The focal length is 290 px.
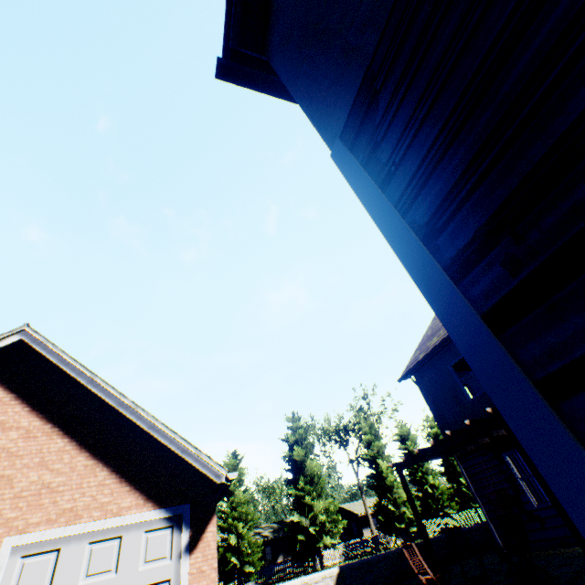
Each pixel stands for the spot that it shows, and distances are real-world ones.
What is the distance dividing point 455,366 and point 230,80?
15387mm

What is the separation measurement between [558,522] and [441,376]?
543 centimetres

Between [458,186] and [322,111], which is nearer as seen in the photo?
[458,186]

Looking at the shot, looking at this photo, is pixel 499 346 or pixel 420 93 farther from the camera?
pixel 420 93

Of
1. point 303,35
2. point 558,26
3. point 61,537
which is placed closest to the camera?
point 558,26

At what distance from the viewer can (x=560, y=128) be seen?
816 millimetres

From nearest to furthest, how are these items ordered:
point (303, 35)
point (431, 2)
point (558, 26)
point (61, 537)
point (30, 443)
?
point (558, 26)
point (431, 2)
point (303, 35)
point (61, 537)
point (30, 443)

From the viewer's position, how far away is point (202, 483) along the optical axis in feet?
24.4

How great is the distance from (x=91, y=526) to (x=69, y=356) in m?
4.09

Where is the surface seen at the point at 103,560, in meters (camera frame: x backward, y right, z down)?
(-6.05, -3.91, 5.55)

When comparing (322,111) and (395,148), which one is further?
(322,111)

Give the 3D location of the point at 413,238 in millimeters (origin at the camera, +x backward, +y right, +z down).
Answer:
(-1289, 534, -240)

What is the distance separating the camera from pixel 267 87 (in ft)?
14.7

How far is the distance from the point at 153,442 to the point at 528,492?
11.8 metres

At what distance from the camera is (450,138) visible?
1161mm

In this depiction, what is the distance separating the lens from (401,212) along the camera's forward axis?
1.39m

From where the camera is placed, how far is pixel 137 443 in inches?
299

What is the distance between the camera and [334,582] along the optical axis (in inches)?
391

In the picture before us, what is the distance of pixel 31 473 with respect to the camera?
6.59 meters

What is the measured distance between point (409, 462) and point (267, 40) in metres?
12.1

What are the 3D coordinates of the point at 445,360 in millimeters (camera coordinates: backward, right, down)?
(-12750, 6674, 2968)

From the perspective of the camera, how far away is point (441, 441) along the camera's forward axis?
30.2 feet

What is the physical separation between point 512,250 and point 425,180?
513 mm
